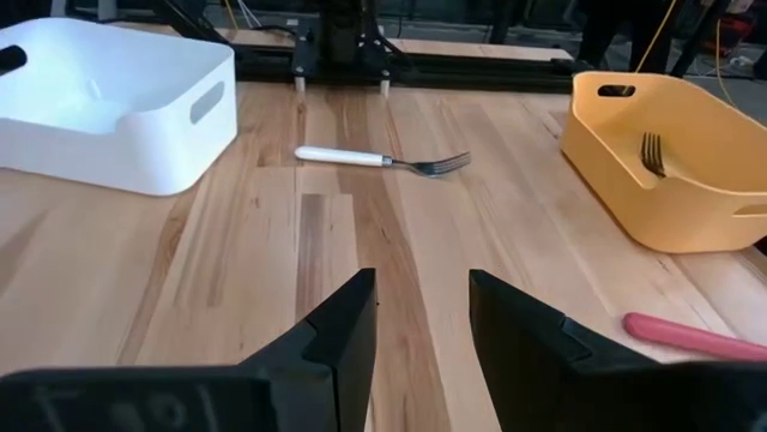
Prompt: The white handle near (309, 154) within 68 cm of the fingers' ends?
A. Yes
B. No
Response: A

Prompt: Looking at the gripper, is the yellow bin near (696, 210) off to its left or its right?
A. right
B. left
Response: A

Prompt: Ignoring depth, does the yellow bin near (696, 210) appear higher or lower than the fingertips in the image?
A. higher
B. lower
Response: A

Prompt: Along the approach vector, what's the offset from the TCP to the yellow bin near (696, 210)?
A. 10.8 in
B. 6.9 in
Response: B

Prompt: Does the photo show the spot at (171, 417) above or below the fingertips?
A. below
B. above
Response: A

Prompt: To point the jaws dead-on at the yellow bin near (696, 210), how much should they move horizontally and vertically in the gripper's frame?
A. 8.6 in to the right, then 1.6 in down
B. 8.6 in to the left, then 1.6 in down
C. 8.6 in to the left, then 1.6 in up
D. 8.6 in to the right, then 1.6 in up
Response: A

